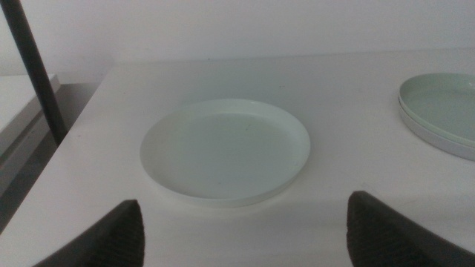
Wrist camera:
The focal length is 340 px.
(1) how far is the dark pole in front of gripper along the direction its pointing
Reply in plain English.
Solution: The forward offset of the dark pole from the gripper's fingertips along the gripper's axis is 27.2 cm.
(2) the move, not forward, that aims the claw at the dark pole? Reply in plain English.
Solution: Pointing the fingers straight at the dark pole calls for a shift of 23.5 cm left and 6.0 cm up.
